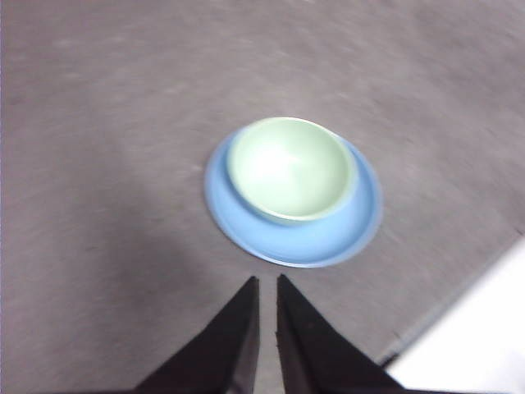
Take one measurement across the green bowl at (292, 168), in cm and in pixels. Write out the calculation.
Actual span ~ 14.3 cm
Edges: (241, 129), (340, 206)
Apparent span = sqrt((340 - 241)**2 + (206 - 129)**2) = 125 px
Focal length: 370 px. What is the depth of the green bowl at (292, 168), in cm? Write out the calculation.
Depth = focal length * actual span / apparent span = 370 * 14.3 / 125 = 42.3 cm
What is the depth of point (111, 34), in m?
0.571
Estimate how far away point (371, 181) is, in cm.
45.2
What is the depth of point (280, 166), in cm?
46.0
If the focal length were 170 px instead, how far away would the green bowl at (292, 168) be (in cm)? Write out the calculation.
Depth = focal length * actual span / apparent span = 170 * 14.3 / 125 = 19.4 cm
